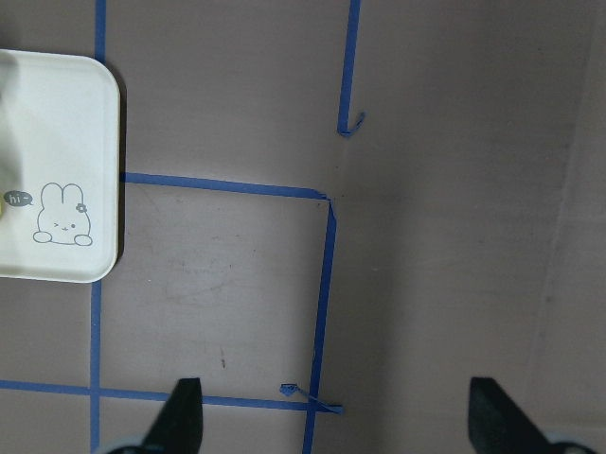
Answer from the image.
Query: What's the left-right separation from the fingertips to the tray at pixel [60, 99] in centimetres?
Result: left 25.3 cm
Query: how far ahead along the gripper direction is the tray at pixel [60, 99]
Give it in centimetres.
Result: approximately 28.3 cm
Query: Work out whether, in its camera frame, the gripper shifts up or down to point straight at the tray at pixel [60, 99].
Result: up
